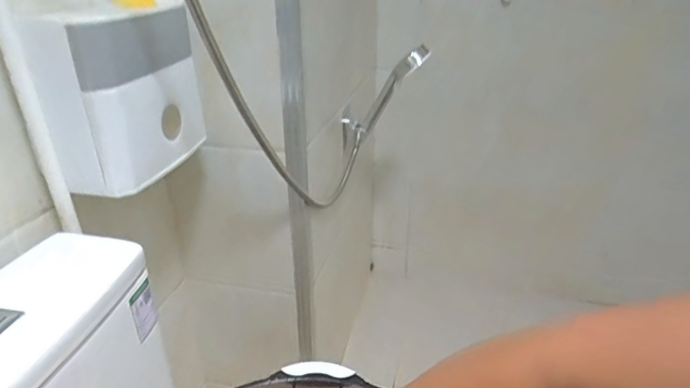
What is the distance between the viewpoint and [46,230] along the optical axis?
629 mm

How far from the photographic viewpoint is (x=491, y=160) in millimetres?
1530

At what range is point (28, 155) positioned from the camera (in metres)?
0.60

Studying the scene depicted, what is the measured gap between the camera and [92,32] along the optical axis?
0.53 meters

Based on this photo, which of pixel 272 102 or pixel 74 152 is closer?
pixel 74 152

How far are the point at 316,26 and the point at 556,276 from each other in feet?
3.67

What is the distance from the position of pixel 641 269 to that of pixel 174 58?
1478mm

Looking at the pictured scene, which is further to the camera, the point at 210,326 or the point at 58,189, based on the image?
the point at 210,326

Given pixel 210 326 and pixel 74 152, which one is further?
pixel 210 326

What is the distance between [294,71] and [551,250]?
116.2cm

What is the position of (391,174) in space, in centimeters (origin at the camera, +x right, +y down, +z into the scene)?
(15.9, -6.3, 165.7)

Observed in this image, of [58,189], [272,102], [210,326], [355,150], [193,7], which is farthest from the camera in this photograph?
[355,150]

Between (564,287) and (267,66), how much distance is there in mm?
1322

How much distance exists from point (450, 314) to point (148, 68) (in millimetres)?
1423

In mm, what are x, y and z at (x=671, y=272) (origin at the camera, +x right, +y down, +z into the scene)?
(1019, 246, 1511)

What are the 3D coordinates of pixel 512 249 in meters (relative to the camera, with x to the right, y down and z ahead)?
(0.572, 0.192, 1.657)

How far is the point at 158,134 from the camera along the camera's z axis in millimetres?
650

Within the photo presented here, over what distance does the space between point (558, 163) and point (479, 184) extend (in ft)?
0.87

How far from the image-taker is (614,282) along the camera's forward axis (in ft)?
5.10

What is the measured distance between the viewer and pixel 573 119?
1.23m

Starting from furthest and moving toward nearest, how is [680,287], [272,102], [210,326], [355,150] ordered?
[680,287] → [355,150] → [210,326] → [272,102]

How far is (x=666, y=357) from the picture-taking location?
257 millimetres

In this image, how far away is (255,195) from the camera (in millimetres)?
894
